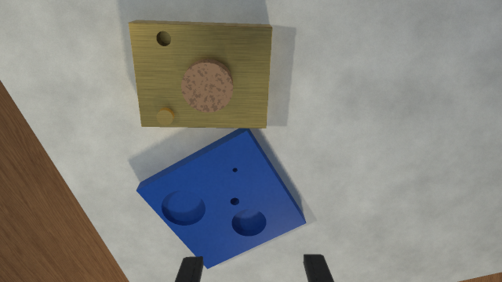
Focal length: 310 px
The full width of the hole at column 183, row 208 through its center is 53mm.
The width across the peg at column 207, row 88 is 48mm.
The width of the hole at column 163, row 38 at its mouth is 13mm.
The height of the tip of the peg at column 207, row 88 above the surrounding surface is 16mm.
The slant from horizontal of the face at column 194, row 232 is 0 degrees.
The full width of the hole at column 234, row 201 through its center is 11mm.
